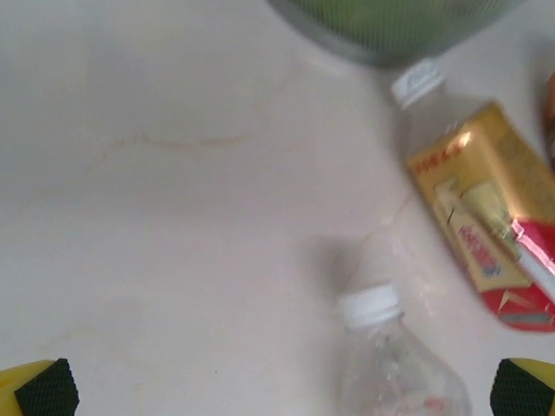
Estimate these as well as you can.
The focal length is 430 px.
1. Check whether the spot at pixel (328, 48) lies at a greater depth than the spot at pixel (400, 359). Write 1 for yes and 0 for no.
1
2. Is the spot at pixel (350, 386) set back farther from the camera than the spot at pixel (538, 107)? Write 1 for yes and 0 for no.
0
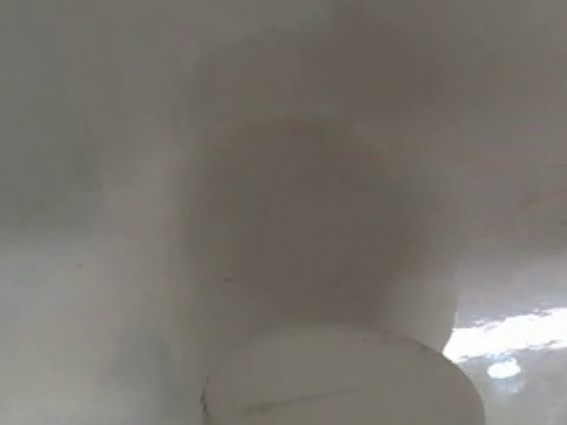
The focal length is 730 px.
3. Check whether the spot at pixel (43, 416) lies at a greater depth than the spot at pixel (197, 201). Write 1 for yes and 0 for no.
1
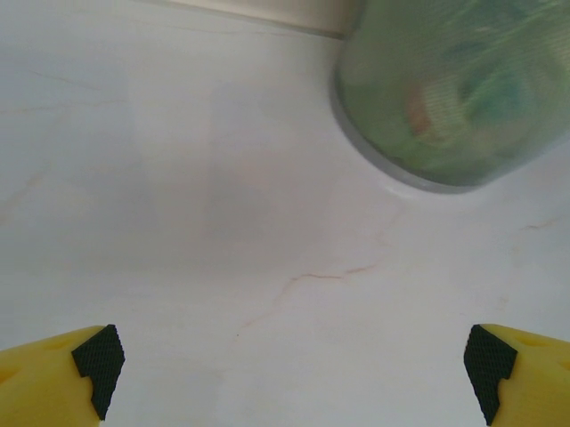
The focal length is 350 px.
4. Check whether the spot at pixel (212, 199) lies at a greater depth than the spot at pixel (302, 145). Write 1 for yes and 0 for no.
0
